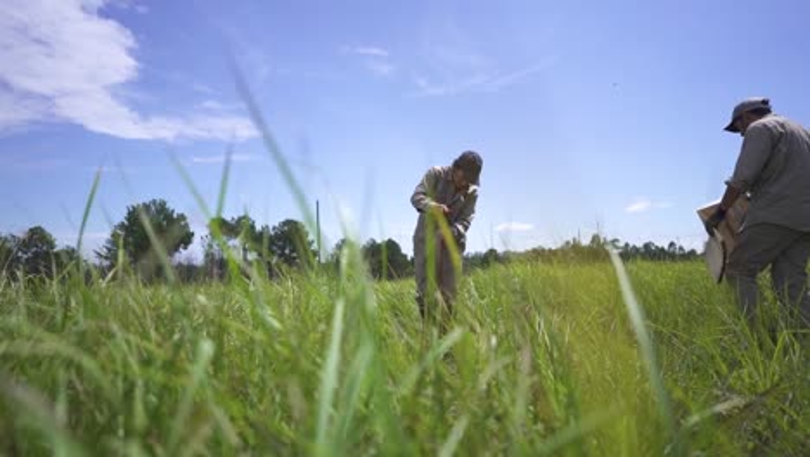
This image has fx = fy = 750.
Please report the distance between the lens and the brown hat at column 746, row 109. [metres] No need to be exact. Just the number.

4.97

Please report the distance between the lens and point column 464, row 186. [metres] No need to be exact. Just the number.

5.25

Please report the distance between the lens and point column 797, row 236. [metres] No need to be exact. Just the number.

4.71

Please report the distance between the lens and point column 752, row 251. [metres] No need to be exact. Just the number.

4.75

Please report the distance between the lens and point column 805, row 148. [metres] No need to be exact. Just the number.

4.76

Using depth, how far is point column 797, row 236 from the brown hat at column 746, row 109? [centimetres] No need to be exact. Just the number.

90

